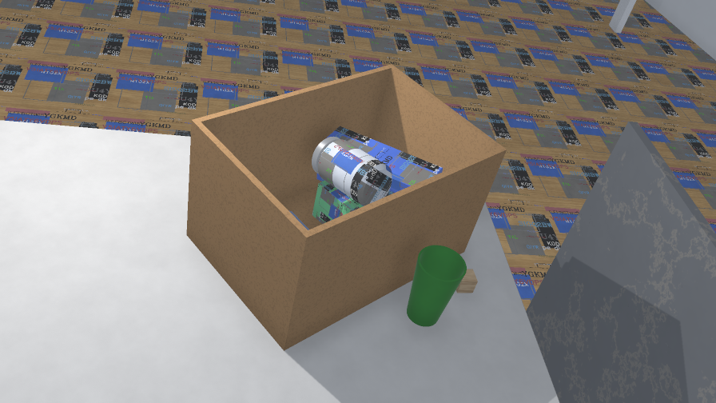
distance camera the jar at (x=352, y=170)
Give it in mm. Just the number.

973

I want to know how far the cube at (x=467, y=282) is from the camera. Give it in mm. Just the number.

1085

i need the depth for the surface at (x=196, y=149)
Give it in mm. Just the number.

957

Let me check the distance from the jar at (x=352, y=170) to the cup at (x=432, y=289). Give it in mm. Just the number.

201

Is it the surface at (x=124, y=61) or the surface at (x=375, y=295) that's closer to the camera?

surface at (x=375, y=295)

